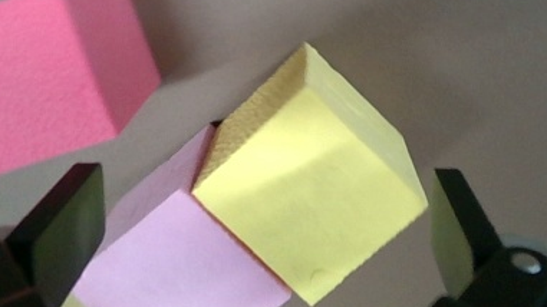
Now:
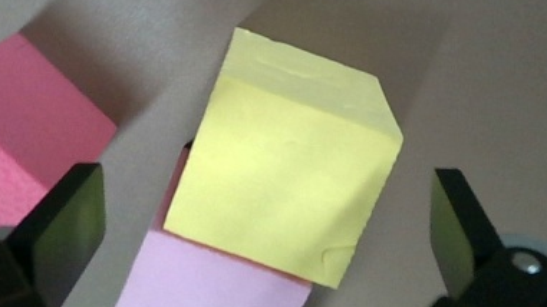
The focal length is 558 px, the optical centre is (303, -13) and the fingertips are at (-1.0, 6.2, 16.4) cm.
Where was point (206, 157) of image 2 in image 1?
[257, 149]
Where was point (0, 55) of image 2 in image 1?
out of view
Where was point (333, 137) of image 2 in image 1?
[373, 179]
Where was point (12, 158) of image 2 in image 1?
[92, 77]
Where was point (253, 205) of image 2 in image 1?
[276, 205]
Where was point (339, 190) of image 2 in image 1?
[355, 224]
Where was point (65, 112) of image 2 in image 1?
[131, 50]
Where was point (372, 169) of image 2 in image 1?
[391, 219]
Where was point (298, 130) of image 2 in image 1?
[347, 161]
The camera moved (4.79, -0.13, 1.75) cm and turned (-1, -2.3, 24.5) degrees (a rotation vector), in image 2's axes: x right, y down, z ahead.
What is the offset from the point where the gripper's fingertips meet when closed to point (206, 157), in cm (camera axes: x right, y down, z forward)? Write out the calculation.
Same point in image 1: (257, 149)
Lens distortion: small
With the camera's turn undone = (257, 149) rotated by (1, 2.3, -24.5) degrees = (348, 139)
Disparity in x = 348 - 206 = 142 px
Pixels from centre = 348 - 303 = 45 px
Depth = (focal length * move right - pixels from centre * move ahead) / disparity = (558 * 4.79 - 45 * 1.75) / 142 = (2672.82 - 78.75) / 142 = 2594.07 / 142 = 18.3 cm
Right of the camera = (x - centre x) * depth / focal length = (206 - 303) * 18.3 / 558 = -3.2 cm
Down from the camera = (y - centre y) * depth / focal length = (157 - (-13)) * 18.3 / 558 = 5.6 cm
From the fingertips = (right, down, depth) - fingertips = (-3.2, 5.6, 18.3) - (-1.0, 6.2, 16.4) = (-2.2, -0.6, 1.9) cm
Would closing now pinch that exact spot? no
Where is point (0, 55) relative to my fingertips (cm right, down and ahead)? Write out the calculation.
Same point in image 1: out of view, so can't triangulate
Depth: about 21.4 cm
Right of the camera = (x - centre x) * depth / focal length = (0 - 303) * 21.4 / 558 = -11.6 cm
Down from the camera = (y - centre y) * depth / focal length = (55 - (-13)) * 21.4 / 558 = 2.6 cm
From the fingertips = (right, down, depth) - fingertips = (-11.6, 2.6, 21.4) - (-1.0, 6.2, 16.4) = (-10.6, -3.6, 5.0) cm
Would closing now pinch that exact spot? no
